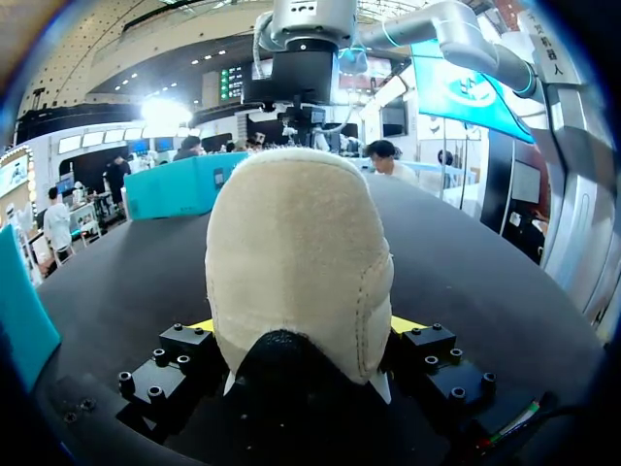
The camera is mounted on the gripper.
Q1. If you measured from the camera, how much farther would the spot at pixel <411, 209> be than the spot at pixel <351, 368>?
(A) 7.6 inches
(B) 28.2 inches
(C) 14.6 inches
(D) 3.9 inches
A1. (C) 14.6 inches

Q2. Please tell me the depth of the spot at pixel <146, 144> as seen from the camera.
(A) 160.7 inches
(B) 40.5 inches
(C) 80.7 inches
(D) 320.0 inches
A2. (A) 160.7 inches

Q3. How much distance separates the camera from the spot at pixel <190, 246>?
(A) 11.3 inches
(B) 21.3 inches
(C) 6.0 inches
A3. (A) 11.3 inches

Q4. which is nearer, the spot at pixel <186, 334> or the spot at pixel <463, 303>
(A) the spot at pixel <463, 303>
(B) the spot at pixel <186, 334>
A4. (B) the spot at pixel <186, 334>

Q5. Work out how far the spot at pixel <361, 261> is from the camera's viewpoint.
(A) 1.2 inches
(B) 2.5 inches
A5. (B) 2.5 inches

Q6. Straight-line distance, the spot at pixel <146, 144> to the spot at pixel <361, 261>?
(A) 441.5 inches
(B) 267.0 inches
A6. (B) 267.0 inches

